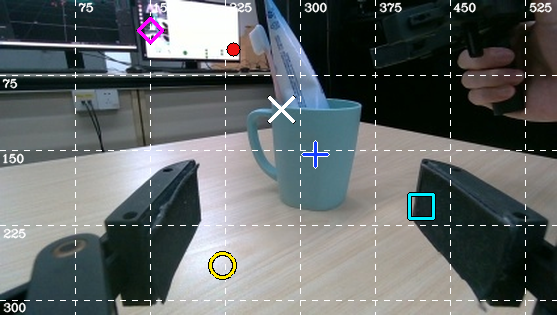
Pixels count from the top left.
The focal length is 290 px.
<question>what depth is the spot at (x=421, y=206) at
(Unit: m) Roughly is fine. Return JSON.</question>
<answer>{"result_m": 0.09}</answer>
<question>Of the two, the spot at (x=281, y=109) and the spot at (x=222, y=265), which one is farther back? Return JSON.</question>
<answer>{"result": "spot at (x=281, y=109)"}</answer>
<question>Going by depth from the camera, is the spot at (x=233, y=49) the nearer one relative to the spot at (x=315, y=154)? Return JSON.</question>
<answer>{"result": false}</answer>
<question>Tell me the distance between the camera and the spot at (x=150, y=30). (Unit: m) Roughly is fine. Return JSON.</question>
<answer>{"result_m": 1.56}</answer>
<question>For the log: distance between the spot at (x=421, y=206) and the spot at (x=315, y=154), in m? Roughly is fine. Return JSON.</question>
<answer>{"result_m": 0.17}</answer>
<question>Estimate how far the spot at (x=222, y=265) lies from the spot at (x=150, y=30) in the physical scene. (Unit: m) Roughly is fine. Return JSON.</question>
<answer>{"result_m": 1.70}</answer>
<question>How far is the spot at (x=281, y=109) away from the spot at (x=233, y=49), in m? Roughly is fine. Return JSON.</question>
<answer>{"result_m": 1.71}</answer>
